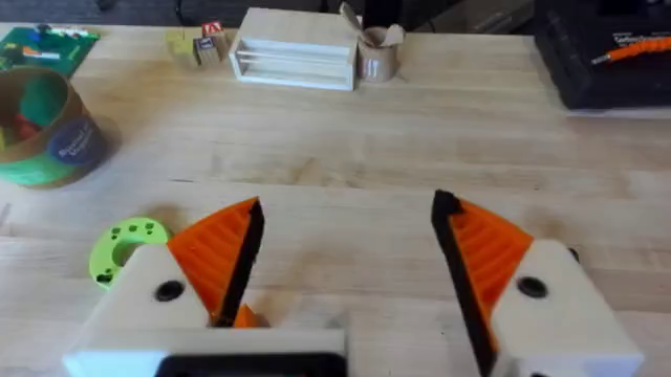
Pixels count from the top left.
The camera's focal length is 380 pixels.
**Question:** How far is the surface at (x=574, y=147) from me, looking through this camera? Answer in centimeters. Answer in a sentence.
**Answer:** The z-distance from the camera to the surface at (x=574, y=147) is 53.5cm.

**Question:** What depth does the camera see the surface at (x=230, y=119) at? Answer in centimeters. Tell me briefly.
**Answer:** The surface at (x=230, y=119) appears at a camera distance of 57.5cm.

**Question:** Camera distance of the surface at (x=90, y=259)? Answer in centimeters. Answer in a sentence.
**Answer:** The z-distance from the camera to the surface at (x=90, y=259) is 43.9cm.

**Question:** Calculate the distance from the surface at (x=286, y=324) to the surface at (x=441, y=344). Answer in centimeters. Answer in a sentence.
**Answer:** In the real scene, the surface at (x=286, y=324) and the surface at (x=441, y=344) are separated by 16.5cm, point to point.

**Question:** Taking the surface at (x=441, y=344) as the reference, how far behind it is the surface at (x=296, y=72) in depth? Answer in centimeters. Answer in a sentence.
**Answer:** The distance from the camera to the surface at (x=296, y=72) exceeds that to the surface at (x=441, y=344) by 20.9cm.

**Question:** Does the surface at (x=315, y=48) appear closer to the camera than the surface at (x=286, y=324) in this picture? True or false?
**Answer:** False

